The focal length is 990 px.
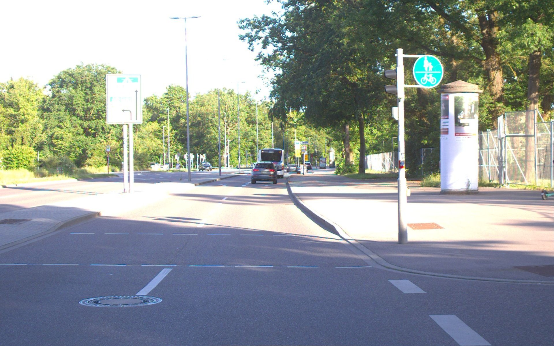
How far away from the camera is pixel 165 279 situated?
1250 centimetres

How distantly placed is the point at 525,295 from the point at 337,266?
4267 millimetres

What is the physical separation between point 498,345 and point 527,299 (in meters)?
2.55

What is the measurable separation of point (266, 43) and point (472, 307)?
62.1 m

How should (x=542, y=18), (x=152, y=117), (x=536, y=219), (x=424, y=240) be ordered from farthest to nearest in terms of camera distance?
(x=542, y=18), (x=152, y=117), (x=536, y=219), (x=424, y=240)

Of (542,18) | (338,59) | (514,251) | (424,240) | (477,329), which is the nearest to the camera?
(477,329)

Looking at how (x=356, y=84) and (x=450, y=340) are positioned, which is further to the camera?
(x=356, y=84)

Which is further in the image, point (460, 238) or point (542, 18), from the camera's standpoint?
point (542, 18)

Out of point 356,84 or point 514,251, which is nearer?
point 514,251

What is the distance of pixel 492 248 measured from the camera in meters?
16.2

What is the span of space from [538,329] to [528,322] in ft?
0.95

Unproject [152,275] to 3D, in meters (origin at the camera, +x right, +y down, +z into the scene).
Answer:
(-1.60, 1.38, 12.90)

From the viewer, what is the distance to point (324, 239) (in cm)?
1985

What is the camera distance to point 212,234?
67.8ft

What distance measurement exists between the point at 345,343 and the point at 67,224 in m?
15.1

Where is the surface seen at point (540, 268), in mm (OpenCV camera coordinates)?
(3571, 1316, 13287)

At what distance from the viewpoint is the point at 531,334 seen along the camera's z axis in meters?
8.47

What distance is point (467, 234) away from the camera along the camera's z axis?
1932 centimetres

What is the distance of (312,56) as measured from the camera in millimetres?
71537

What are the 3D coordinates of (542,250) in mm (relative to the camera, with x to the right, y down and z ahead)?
(4270, 1280, 15762)

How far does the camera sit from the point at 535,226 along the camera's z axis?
20.6m

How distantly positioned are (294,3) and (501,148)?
3265cm

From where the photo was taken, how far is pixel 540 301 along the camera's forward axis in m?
10.2
